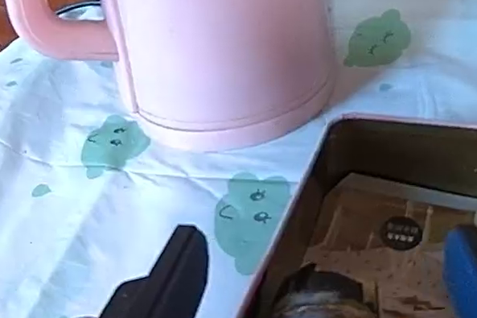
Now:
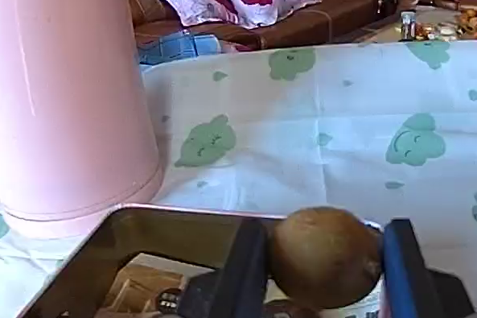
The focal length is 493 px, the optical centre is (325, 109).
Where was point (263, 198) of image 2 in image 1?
[464, 106]
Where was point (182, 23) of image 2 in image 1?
out of view
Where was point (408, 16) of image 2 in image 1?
out of view
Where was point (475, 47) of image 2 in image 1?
out of view
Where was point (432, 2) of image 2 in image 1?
out of view
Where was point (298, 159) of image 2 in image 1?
out of view
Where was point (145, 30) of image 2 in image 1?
out of view
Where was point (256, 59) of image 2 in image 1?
out of view
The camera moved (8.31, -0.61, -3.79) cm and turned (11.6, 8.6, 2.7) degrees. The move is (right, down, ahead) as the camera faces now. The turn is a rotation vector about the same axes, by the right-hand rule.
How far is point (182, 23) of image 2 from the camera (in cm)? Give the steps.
In image 1: out of view, so can't triangulate
Depth ≈ 229.6 cm
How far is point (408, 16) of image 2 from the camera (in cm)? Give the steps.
In image 1: out of view, so can't triangulate
Depth ≈ 198.9 cm
